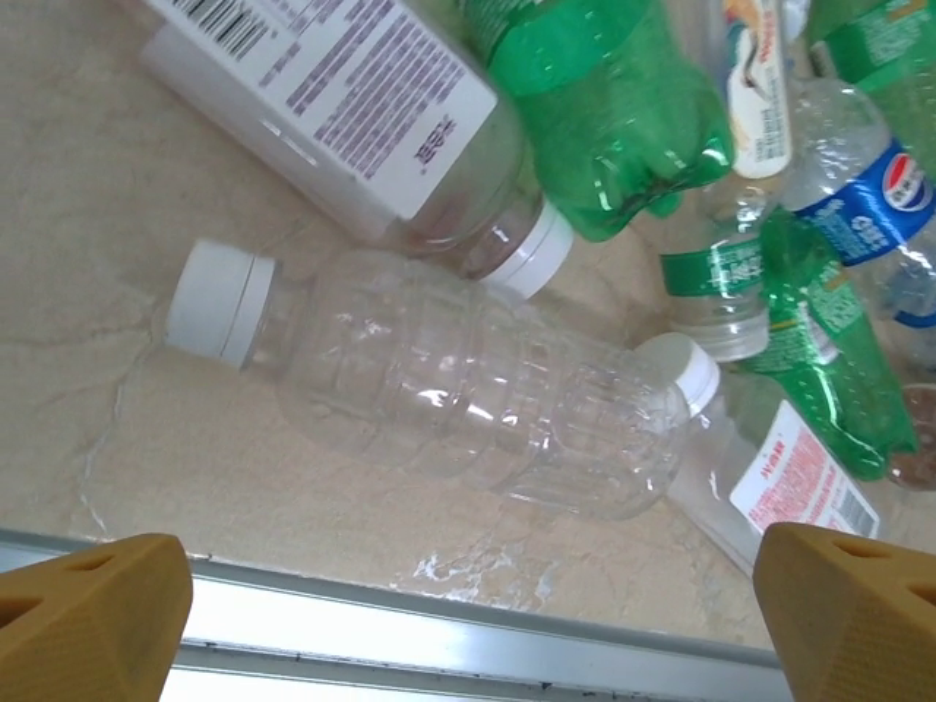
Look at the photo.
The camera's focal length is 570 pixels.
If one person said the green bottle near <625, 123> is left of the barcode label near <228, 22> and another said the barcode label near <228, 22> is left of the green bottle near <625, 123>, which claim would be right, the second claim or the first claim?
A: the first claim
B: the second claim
B: the second claim
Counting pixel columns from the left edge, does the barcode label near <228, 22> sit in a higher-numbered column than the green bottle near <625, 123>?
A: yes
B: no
B: no
